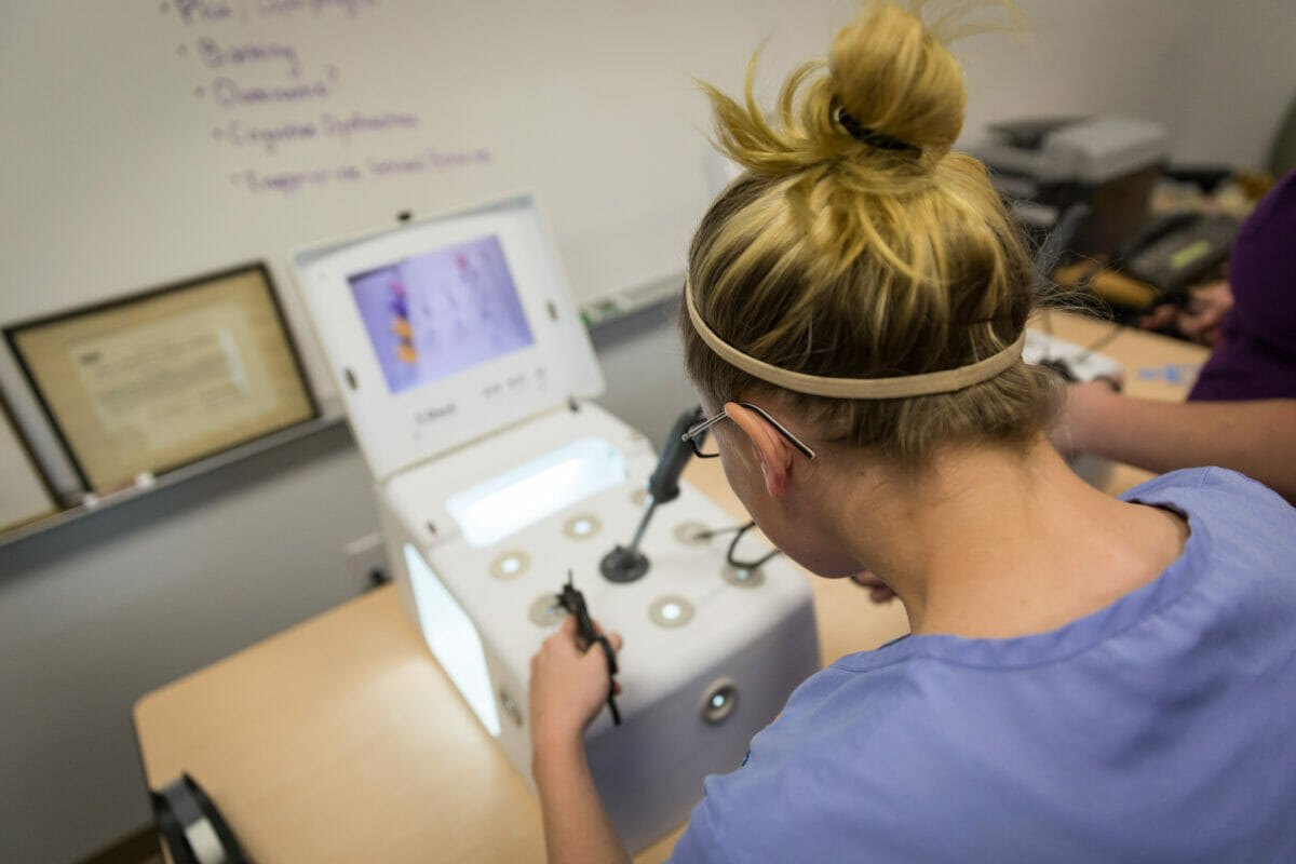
Please give distance of the beige headband at 855,383 from the eyeglasses at 711,447.
A: 38 centimeters
B: 19 centimeters
B
What's the z-distance of the telephone at 1178,252 from the camera?
A: 255 centimeters
B: 851 centimeters
C: 466 centimeters
D: 139 centimeters
D
Out of the black laparoscopic instrument at 656,495 and the beige headband at 855,383, which is closer in?
A: the beige headband
B: the black laparoscopic instrument
A
